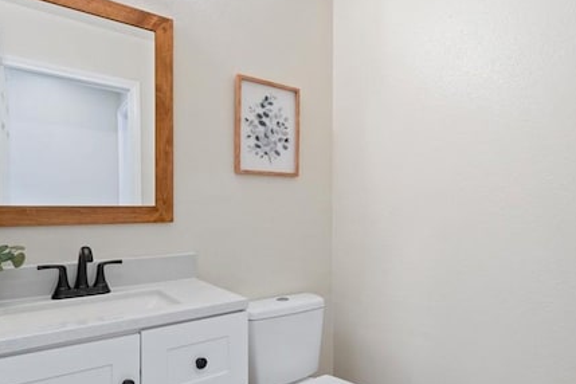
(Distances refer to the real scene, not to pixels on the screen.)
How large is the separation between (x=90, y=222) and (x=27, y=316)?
0.37m

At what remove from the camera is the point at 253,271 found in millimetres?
1840

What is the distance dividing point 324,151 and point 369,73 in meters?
0.46

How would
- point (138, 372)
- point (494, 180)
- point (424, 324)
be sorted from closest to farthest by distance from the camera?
point (138, 372)
point (494, 180)
point (424, 324)

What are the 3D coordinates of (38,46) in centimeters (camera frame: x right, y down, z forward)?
(-81, -48, 144)

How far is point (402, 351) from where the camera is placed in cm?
170

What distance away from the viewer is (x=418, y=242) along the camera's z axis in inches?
64.3

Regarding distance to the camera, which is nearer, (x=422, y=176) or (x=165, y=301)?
(x=165, y=301)

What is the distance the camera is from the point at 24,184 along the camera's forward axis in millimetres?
1406

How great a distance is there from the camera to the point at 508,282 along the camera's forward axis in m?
1.30

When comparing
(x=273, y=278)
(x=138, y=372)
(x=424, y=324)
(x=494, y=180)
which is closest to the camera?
(x=138, y=372)

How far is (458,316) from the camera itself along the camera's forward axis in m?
1.46

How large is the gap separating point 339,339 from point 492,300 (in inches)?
36.8

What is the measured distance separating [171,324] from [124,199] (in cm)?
59

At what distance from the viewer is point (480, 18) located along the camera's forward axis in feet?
4.63

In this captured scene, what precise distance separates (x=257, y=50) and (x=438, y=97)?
857 mm

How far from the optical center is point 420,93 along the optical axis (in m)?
1.63

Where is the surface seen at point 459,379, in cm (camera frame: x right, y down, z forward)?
(68, 73, 145)

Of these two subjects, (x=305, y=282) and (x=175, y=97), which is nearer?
(x=175, y=97)

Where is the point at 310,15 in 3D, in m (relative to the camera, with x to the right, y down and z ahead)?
(0.13, -0.90, 2.04)

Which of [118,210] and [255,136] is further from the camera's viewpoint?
[255,136]

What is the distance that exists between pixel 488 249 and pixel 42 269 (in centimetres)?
154

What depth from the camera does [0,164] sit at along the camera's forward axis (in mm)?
1376
